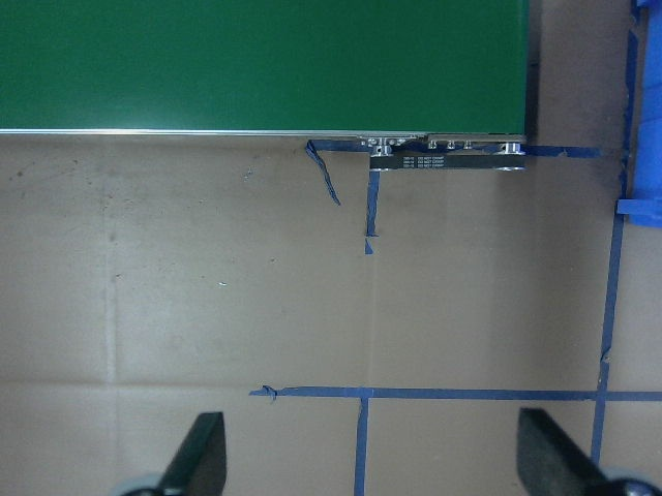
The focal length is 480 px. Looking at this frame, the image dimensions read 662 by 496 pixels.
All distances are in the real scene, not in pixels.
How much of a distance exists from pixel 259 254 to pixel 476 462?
1.001ft

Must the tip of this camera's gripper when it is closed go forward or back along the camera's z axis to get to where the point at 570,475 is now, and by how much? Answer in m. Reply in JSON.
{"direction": "back", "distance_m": 0.048}

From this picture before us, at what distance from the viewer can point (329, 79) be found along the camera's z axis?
14.92 inches

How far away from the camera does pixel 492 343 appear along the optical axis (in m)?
0.477

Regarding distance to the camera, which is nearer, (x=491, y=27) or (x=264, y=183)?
(x=491, y=27)

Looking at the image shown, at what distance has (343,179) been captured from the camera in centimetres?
45.6

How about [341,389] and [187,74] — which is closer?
[187,74]

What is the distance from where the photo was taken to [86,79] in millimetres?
376

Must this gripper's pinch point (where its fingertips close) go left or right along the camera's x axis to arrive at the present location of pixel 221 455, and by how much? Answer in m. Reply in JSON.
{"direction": "left", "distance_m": 0.045}

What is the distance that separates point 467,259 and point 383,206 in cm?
9.7

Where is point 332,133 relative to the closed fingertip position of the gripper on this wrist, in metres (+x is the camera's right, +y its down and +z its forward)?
(-0.012, -0.149, 0.223)

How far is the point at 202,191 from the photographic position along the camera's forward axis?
0.455 m

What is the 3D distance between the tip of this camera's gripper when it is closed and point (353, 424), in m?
0.345

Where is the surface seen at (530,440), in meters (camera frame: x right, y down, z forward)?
(0.055, 0.054, 0.135)

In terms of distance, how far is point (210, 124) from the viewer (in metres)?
0.379

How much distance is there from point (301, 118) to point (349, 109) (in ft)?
0.126

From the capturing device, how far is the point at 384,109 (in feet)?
1.249

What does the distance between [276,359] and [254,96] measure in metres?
0.248

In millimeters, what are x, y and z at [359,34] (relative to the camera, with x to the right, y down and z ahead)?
(21, -167, 377)

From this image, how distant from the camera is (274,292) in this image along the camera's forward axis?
1.532 feet

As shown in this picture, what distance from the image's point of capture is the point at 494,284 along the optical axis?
1.544 feet

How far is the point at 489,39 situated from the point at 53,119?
349mm

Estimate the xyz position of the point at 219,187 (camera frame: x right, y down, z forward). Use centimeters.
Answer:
(-10.7, -5.7, 45.5)

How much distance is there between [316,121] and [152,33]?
144 mm
